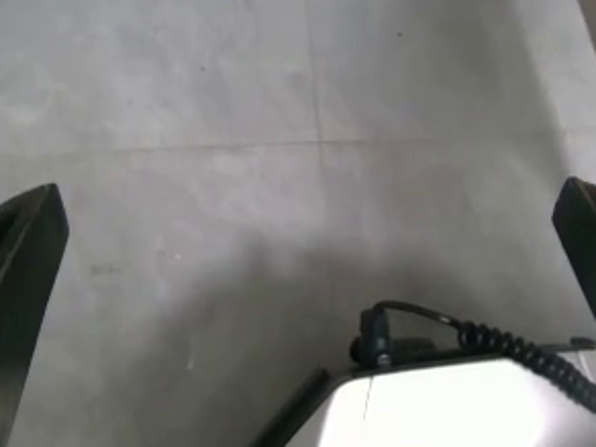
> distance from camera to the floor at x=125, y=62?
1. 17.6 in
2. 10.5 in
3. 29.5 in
3
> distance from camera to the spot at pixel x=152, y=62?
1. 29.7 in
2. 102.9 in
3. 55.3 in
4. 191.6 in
1
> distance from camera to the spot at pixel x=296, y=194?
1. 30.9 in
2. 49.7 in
1
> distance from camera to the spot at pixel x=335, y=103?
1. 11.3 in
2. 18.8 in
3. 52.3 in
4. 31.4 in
4
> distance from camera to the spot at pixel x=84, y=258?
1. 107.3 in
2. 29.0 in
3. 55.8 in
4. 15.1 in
2
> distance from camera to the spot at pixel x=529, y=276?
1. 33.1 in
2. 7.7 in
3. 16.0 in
1
